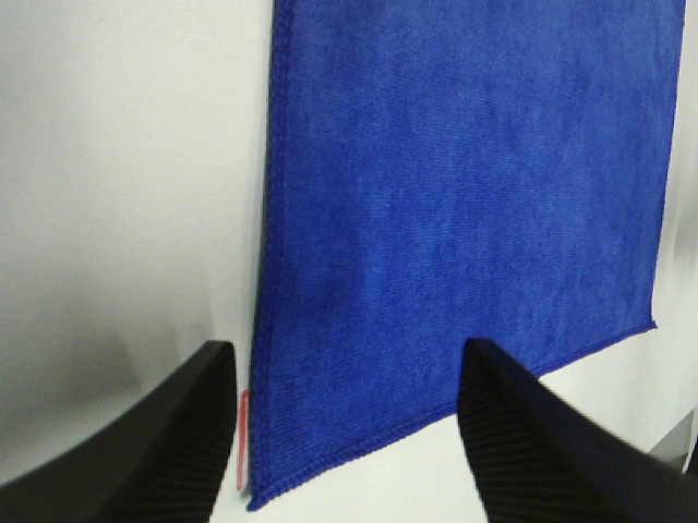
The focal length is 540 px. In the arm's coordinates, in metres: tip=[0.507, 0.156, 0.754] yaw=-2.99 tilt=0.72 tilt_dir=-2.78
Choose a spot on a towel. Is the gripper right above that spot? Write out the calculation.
Towel: pixel (458, 196)
Spot straight below the gripper: (262, 331)
Error right in the image ≈ 0.092 m
Error up in the image ≈ 0.028 m
Image right, in the arm's axes = (cos(yaw), sin(yaw)) = (cos(-2.99), sin(-2.99)) = (-0.989, -0.151)
Image up, in the arm's axes = (-sin(yaw), cos(yaw)) = (0.151, -0.989)
Move = error right × image right + error up × image up = 0.092 × (-0.989, -0.151) + 0.028 × (0.151, -0.989) = (-0.087, -0.042) m
Target = tip + move = (0.507, 0.156) + (-0.087, -0.042) = (0.420, 0.114) m
Distance to move = √((-0.087)² + (-0.042)²) = 0.097 m
Lined up (within 0.02 m)? 0.097 ≥ 0.02, so no
